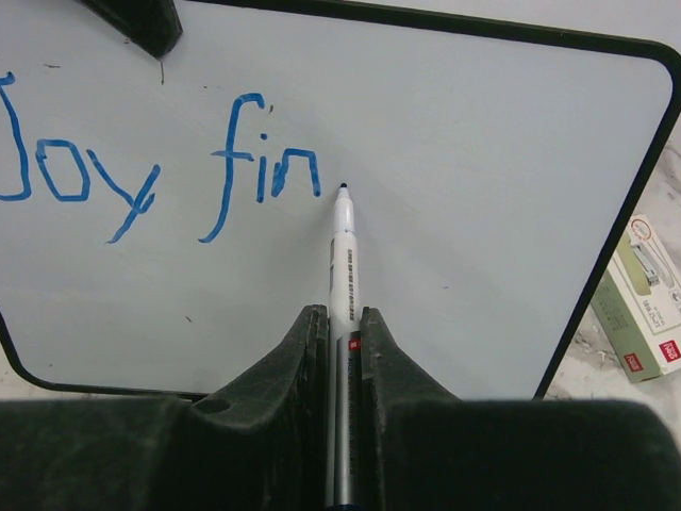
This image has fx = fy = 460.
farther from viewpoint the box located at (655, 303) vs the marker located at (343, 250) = the box
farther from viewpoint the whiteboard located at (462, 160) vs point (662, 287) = point (662, 287)
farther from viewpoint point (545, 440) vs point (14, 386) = point (14, 386)
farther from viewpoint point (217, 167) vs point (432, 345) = point (432, 345)
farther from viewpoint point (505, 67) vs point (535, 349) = point (535, 349)
